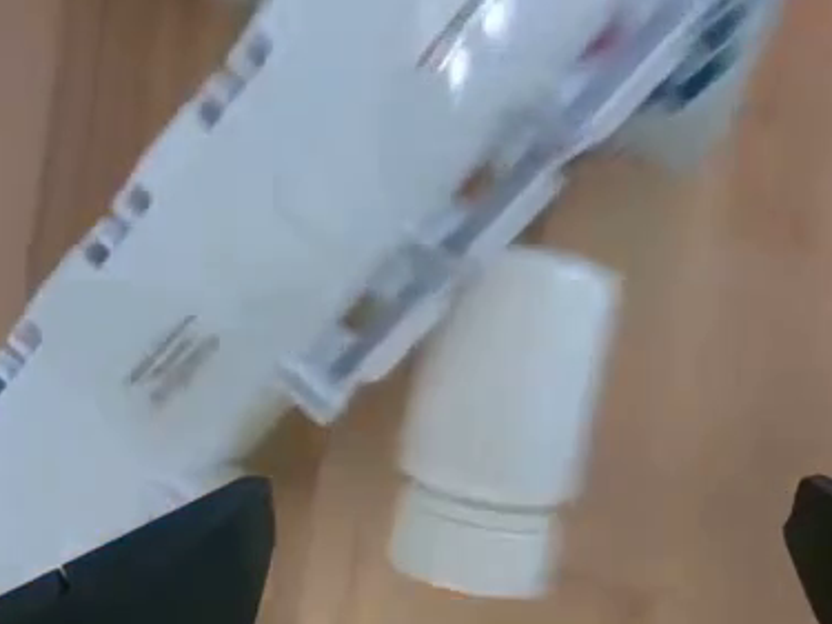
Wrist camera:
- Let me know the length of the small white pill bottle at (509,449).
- 8.2 centimetres
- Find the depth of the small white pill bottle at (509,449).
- 16.8 centimetres
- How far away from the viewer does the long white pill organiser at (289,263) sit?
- 14.2 centimetres
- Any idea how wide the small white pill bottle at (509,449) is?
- 4.2 centimetres
